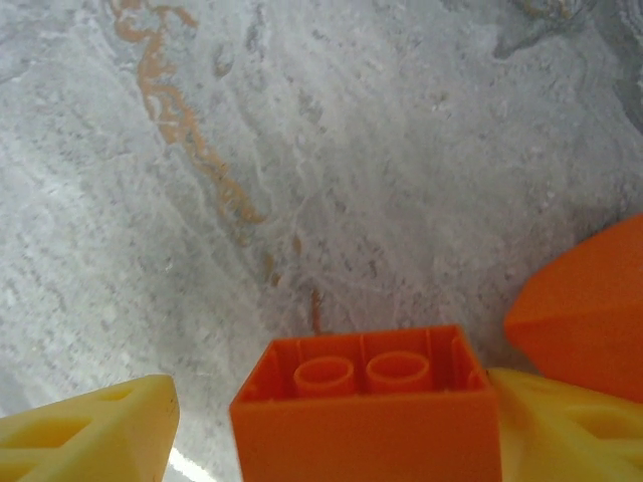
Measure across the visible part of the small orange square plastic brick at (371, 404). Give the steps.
Physical span ≈ 4.8 cm
Edges: (231, 404), (496, 404)
Apparent span = 496 - 231 = 265 px
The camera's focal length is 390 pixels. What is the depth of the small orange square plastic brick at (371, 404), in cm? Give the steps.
Distance from the camera = focal length * physical span / apparent span = 390 * 4.8 / 265 = 7.1 cm
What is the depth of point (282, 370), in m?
0.092
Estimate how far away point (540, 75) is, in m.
0.084
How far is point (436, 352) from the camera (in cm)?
8.8
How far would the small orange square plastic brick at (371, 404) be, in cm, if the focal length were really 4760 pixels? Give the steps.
Distance from the camera = focal length * physical span / apparent span = 4760 * 4.8 / 265 = 86.2 cm
